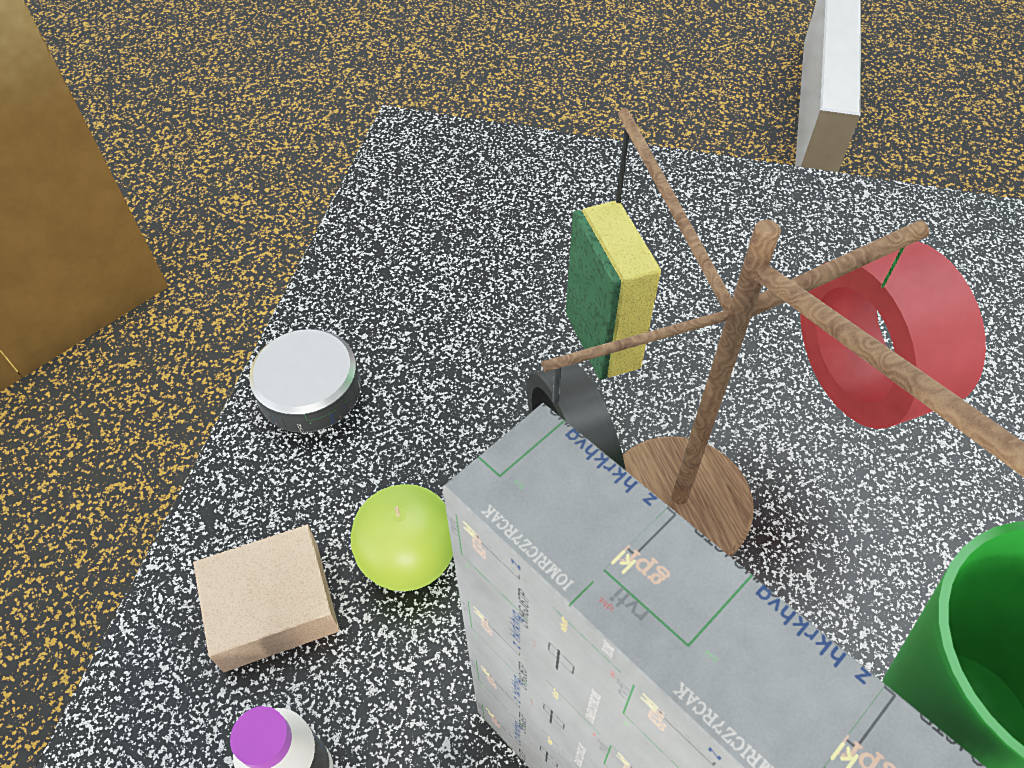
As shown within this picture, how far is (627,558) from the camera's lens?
28.6 cm

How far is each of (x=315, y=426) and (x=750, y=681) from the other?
0.476 m

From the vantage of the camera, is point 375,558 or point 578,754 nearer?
point 578,754

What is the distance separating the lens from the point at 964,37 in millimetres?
2378

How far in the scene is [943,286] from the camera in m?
0.490

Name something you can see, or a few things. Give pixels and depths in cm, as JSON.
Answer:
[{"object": "sponge", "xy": [610, 285], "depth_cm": 54.5}, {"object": "box", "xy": [264, 598], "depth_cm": 56.7}]

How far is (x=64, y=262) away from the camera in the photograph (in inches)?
64.33

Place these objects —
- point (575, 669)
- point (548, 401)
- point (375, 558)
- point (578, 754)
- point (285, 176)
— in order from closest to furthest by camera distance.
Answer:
point (575, 669) → point (578, 754) → point (548, 401) → point (375, 558) → point (285, 176)

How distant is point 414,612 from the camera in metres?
0.597

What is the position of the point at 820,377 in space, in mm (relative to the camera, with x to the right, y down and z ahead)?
(212, -4, 581)

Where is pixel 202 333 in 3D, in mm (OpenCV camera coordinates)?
(-652, -106, 1784)

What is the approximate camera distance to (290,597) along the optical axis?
0.567m

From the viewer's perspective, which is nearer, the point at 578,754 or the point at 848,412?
the point at 578,754

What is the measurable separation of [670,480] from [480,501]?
367 mm

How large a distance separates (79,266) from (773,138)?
5.339 ft

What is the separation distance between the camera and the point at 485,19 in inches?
96.43

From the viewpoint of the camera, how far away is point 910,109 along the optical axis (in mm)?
2196

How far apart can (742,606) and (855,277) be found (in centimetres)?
30.3
